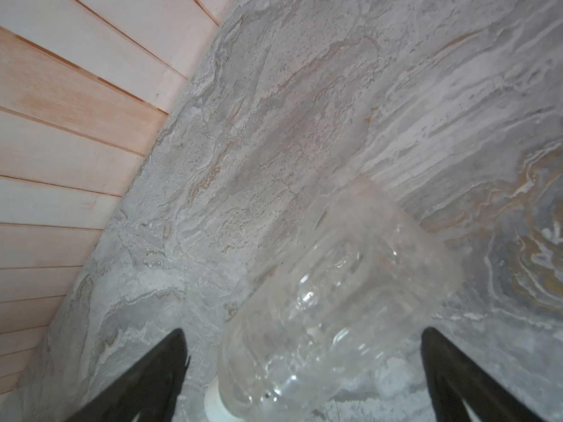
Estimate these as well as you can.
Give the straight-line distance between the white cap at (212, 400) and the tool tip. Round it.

0.09 m

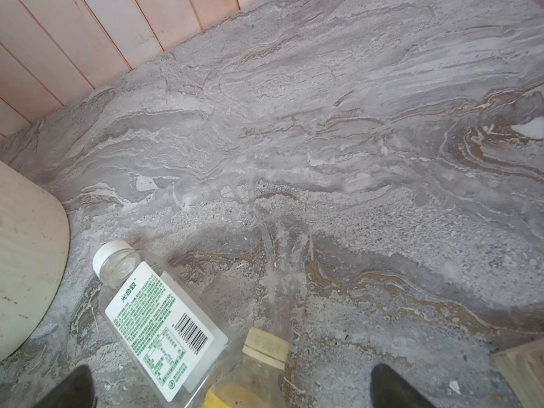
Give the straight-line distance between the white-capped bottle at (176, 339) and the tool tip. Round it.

0.12 m

